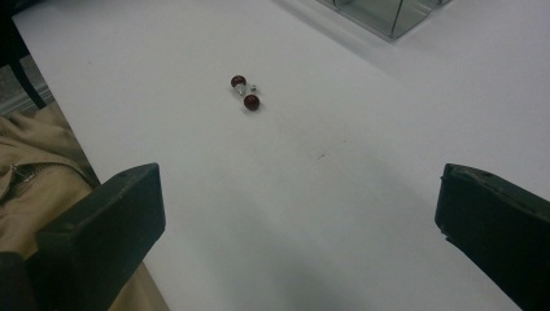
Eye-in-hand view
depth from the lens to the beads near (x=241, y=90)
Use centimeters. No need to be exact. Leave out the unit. 21
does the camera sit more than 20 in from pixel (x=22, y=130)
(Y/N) N
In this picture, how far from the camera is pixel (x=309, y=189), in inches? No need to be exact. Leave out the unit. 7
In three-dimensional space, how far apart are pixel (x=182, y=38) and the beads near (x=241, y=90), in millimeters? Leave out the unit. 93
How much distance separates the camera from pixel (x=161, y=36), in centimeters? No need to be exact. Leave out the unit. 26
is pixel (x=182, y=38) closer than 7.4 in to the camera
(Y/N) N
